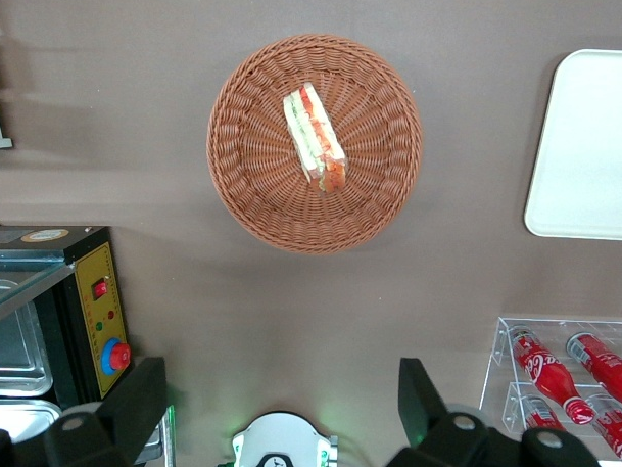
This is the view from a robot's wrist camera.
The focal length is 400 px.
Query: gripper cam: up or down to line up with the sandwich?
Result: Up.
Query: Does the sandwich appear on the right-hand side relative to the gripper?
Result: Yes.
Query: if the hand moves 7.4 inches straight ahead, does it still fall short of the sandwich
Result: Yes.
